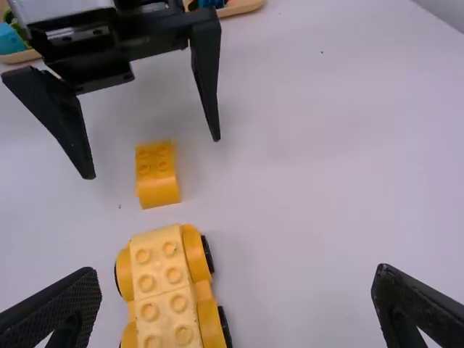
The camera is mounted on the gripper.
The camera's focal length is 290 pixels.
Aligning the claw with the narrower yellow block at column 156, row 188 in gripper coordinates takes 6.1 cm to the left and 3.3 cm down.
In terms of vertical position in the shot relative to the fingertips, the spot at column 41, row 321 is further down.
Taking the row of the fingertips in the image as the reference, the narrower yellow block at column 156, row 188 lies above it.
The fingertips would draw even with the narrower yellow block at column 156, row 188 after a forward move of 12.7 cm.
